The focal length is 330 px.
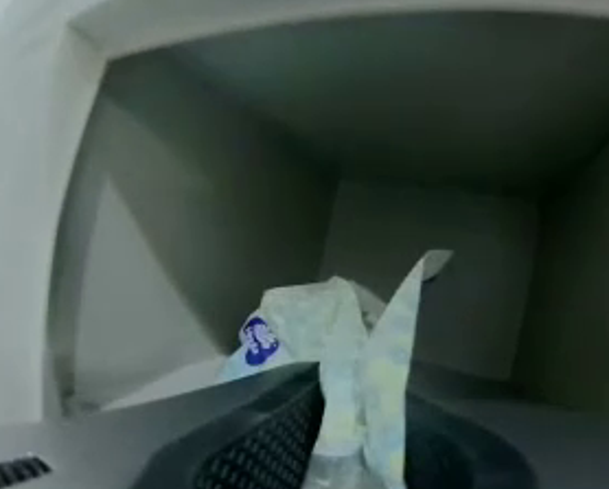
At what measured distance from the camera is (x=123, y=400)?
0.233m

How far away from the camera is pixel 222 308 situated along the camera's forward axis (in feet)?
1.079

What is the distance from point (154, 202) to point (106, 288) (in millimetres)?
68

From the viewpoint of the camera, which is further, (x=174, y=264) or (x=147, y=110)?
(x=174, y=264)

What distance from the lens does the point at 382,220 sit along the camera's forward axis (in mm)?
463

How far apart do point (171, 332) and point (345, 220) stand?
298 millimetres

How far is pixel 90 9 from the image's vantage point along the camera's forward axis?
115mm

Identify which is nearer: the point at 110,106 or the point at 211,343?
the point at 110,106

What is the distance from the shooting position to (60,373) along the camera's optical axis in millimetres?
187

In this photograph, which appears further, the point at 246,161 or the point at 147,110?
the point at 246,161

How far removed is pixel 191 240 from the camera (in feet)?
0.901

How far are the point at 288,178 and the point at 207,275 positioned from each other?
0.149 metres

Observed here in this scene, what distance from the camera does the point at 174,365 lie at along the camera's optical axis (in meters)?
0.283

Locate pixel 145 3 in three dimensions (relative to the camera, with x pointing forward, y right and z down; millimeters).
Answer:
(102, -64, -89)

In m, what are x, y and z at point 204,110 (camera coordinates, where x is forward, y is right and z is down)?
(0.248, -0.082, -0.104)

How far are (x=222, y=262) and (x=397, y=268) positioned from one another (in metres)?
0.250

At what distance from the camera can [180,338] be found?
28.5 cm

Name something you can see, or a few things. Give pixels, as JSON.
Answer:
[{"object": "packet", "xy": [351, 380]}]
